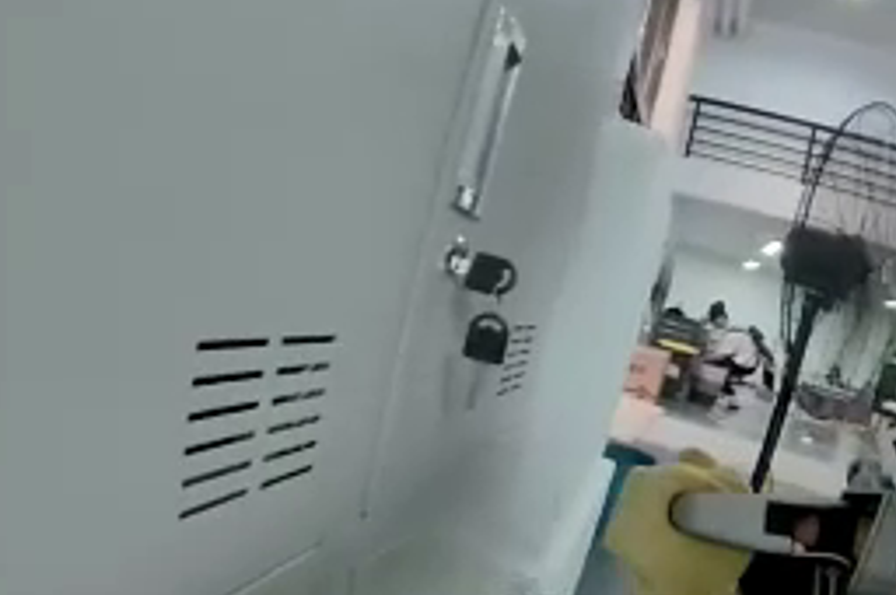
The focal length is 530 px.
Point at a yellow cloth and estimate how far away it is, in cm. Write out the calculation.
Position in the image: (677, 575)
Endpoints: (617, 504), (745, 568)
Size in the image = √((745 − 617)² + (568 − 504)²) = 143 px
True size ≈ 9.1 cm
Depth = focal length × true size / size in the image = 530 × 9.1 / 143 = 33.7 cm
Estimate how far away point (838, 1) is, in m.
4.58
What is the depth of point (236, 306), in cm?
14.8
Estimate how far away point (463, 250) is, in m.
0.28
